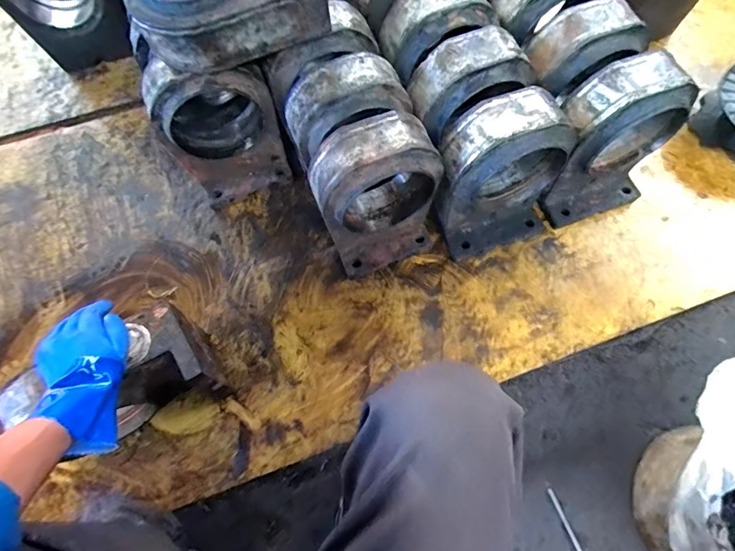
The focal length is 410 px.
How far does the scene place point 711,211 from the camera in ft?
3.033

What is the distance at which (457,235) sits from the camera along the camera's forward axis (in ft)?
2.929

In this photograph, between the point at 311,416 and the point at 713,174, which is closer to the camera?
the point at 311,416

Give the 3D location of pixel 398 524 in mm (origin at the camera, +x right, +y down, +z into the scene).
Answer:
(25, 198, 330)

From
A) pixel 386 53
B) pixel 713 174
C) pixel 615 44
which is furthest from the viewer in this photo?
pixel 713 174

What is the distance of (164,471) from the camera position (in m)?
0.776

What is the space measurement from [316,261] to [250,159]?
0.270 m

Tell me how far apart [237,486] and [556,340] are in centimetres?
67.0

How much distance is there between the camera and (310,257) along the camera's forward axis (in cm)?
90.9

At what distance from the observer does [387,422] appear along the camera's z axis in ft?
1.168

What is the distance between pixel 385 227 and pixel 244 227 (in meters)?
0.334

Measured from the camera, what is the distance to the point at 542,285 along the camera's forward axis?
872mm

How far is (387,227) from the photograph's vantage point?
2.712 feet

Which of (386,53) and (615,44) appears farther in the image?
(386,53)

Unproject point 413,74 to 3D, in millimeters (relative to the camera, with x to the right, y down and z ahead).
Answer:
(86, -376, 774)

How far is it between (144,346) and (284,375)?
27.0cm

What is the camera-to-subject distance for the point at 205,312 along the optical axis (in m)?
0.876

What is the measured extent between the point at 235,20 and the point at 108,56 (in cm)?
81.2

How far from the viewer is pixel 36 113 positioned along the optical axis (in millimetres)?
1031

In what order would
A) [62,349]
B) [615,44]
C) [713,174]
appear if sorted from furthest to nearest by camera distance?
[713,174]
[615,44]
[62,349]

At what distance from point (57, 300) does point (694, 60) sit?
1.656 meters

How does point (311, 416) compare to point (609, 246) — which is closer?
point (311, 416)

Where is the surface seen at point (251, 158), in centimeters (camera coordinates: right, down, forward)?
(-25.5, -25.8, 90.9)
